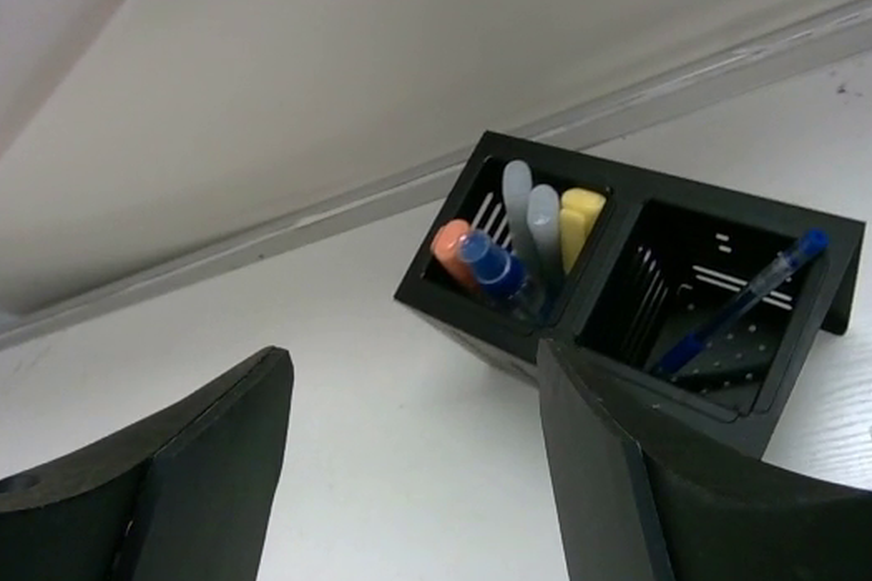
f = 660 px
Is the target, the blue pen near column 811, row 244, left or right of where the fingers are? Easy: right.
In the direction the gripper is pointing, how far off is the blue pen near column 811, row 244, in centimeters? Roughly 8.7 centimeters.
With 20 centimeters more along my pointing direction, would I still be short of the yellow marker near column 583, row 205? No
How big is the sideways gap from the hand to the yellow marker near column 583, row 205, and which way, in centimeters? I'd say 7.6 centimeters to the right.
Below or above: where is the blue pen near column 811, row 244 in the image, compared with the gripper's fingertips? In the image, the blue pen near column 811, row 244 is above the gripper's fingertips.
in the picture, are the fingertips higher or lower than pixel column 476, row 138 The fingertips are lower in the picture.
